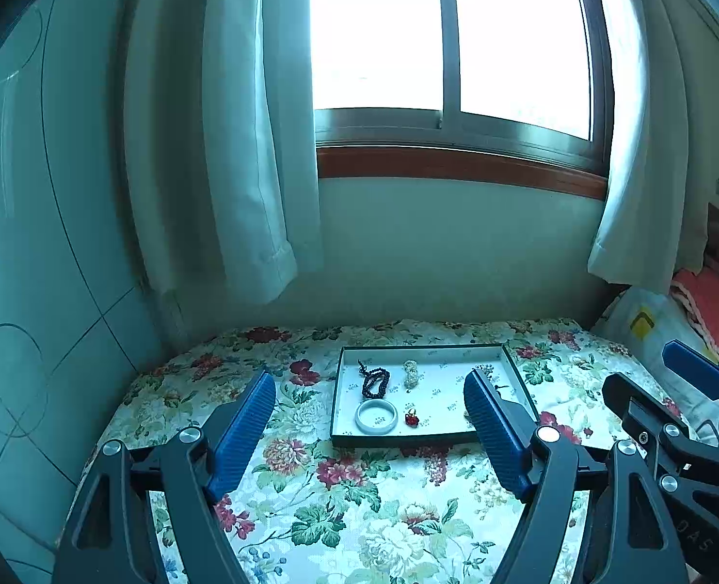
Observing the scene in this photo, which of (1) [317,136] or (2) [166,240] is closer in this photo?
(2) [166,240]

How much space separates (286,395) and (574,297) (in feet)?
2.896

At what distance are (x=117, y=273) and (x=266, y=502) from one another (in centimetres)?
62.5

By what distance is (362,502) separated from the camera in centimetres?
32.6

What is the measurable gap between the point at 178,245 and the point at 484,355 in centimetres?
70.7

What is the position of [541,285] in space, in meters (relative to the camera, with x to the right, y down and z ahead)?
(0.530, -0.022, 0.759)

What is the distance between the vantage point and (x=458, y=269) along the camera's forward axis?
0.737 meters

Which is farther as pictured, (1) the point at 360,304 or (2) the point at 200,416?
(1) the point at 360,304

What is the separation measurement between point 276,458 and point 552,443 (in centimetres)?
42.6

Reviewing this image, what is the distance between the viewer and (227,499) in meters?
0.317

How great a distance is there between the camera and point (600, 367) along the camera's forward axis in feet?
1.632

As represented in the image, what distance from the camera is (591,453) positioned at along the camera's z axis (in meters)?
0.061

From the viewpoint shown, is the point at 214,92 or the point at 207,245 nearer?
the point at 214,92

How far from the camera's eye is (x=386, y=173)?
0.625m

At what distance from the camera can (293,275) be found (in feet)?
1.901

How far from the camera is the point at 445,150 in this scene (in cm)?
59.8

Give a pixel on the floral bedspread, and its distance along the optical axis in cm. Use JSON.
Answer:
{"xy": [351, 513], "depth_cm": 31.1}

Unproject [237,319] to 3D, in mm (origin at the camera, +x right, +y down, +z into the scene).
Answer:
(-339, 74, 783)
